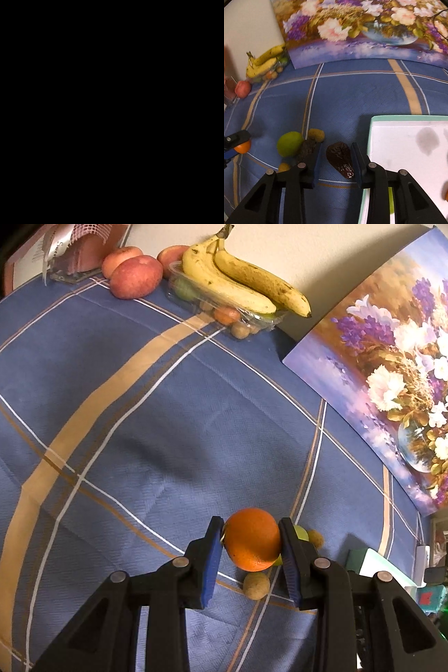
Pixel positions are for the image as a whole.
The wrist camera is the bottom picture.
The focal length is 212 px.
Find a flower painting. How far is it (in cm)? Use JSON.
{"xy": [417, 372], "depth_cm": 23.0}
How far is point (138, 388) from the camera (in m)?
0.175
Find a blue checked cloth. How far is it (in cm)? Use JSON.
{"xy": [142, 417], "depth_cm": 17.1}
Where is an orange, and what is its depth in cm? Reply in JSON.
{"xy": [252, 544], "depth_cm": 9.8}
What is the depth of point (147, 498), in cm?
15.6
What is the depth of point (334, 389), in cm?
30.5
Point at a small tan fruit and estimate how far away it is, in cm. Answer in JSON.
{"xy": [256, 585], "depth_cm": 16.1}
